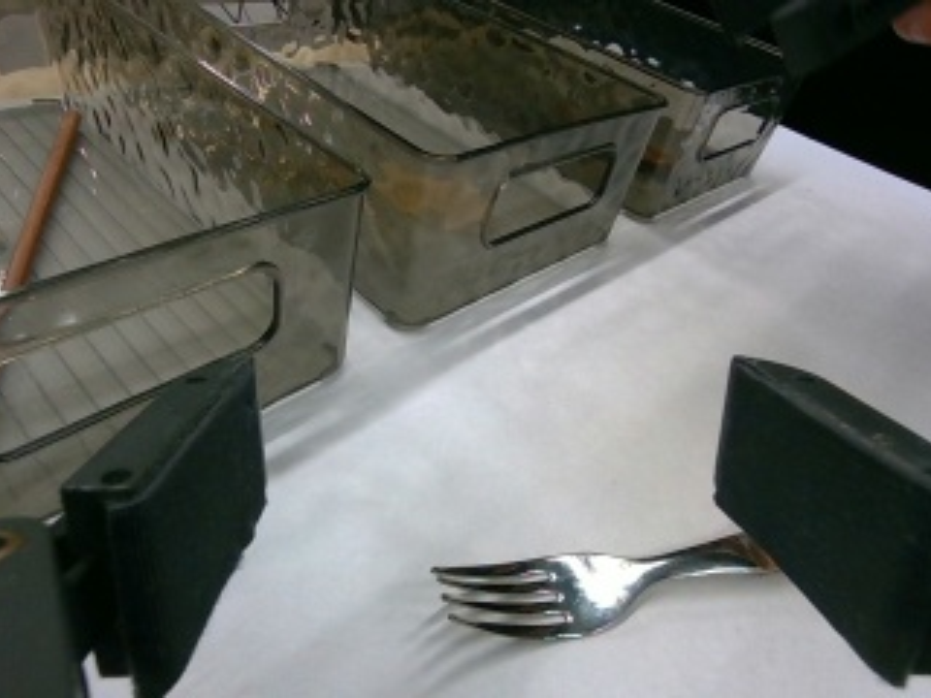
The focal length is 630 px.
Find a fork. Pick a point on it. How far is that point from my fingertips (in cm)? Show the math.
Where the fingertips would meet: at (495, 391), depth ≈ 11.4 cm
Fork: at (560, 597), depth ≈ 18.0 cm
Ahead = object depth − fingertip depth = 18.0 − 11.4 = 6.6 cm
Right of the fingertips ≈ 2.4 cm
Down from the fingertips ≈ 6.3 cm
Straight-line distance = √(ahead² + right² + down²) = √(6.6² + 2.4² + 6.3²) = 9.4 cm
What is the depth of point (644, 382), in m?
0.259
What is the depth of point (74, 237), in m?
0.259
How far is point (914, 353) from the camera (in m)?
0.311
